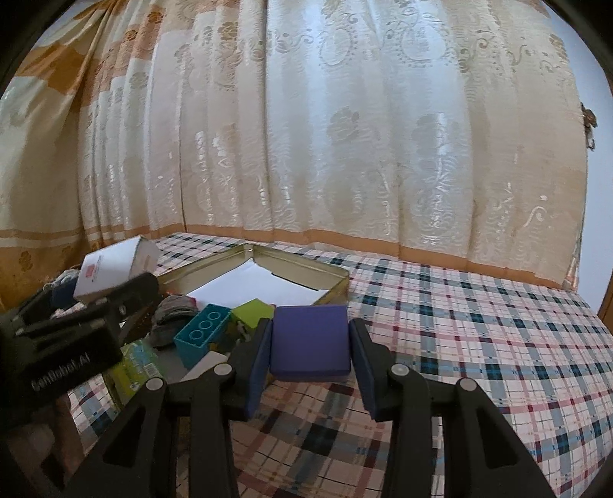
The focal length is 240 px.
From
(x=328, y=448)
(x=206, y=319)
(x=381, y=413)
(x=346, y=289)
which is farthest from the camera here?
(x=346, y=289)

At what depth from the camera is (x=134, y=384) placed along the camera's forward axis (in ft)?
0.42

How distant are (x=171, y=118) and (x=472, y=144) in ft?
2.48

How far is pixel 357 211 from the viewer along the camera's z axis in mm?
463

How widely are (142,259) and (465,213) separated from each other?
483 millimetres

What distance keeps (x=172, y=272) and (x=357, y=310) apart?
25.8 centimetres

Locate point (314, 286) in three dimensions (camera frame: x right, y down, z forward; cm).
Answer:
(0.7, 3.3, 34.0)

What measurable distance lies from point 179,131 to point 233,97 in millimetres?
199

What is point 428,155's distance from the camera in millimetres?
358

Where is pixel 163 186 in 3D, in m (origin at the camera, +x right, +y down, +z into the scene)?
(-0.441, -0.234, 0.589)

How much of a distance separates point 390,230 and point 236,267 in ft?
0.99

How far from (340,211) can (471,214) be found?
271 mm

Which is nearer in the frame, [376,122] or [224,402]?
[224,402]

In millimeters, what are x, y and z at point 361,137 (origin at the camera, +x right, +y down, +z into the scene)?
(97, -236, 389)

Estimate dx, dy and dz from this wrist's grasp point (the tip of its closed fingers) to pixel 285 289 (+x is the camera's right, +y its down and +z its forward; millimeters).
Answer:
(-36, 1, 213)

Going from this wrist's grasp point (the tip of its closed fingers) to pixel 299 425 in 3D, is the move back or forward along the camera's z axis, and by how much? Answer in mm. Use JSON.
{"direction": "forward", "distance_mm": 25}

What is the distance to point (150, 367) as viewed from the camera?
15.1 cm

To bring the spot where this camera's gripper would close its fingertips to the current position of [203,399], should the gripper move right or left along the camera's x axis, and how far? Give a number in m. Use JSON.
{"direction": "left", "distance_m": 0.033}

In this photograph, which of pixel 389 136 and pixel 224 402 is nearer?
pixel 224 402

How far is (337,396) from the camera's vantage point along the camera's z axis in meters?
0.18

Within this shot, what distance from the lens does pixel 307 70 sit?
1.264 ft

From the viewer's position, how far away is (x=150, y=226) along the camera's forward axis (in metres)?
0.65

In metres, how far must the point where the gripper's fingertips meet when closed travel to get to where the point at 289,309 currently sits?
0.02

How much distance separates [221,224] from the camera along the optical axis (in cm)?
60.1

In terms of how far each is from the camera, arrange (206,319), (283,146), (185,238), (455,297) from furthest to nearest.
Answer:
(185,238)
(283,146)
(455,297)
(206,319)

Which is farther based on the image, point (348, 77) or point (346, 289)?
point (348, 77)

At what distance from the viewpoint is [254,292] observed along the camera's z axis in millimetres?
331
